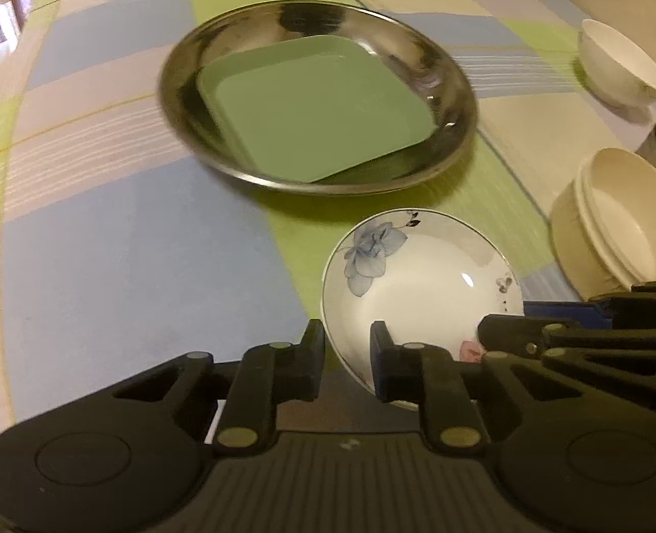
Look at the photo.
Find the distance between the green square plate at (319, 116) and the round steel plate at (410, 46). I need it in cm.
10.5
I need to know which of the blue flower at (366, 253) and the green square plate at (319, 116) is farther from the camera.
green square plate
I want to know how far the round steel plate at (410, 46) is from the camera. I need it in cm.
25.9
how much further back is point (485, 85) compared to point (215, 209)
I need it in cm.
8.1
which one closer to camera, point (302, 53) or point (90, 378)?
point (90, 378)
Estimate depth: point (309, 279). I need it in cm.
19.1
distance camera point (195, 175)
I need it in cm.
21.1
